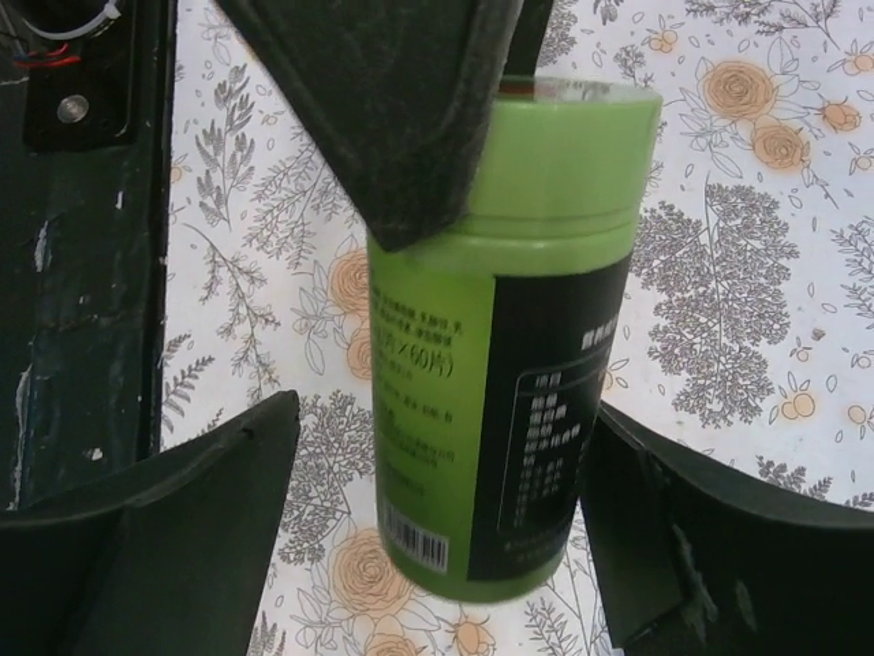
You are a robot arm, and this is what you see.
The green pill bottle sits 7.0 cm from the gripper's fingertips.
